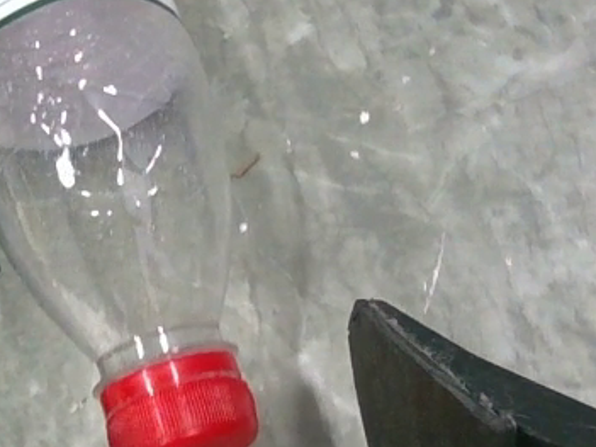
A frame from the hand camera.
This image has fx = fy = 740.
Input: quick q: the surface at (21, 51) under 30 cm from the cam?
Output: Yes
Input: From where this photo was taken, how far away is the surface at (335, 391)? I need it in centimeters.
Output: The surface at (335, 391) sits about 18.6 cm away.
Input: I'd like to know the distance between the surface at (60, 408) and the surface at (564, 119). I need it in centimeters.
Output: Approximately 15.2 cm.
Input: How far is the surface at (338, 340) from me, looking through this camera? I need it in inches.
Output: I'd estimate 7.5 in.
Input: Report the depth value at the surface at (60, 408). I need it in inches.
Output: Depth: 7.7 in.
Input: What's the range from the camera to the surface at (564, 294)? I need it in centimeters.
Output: Estimated at 18.4 cm.
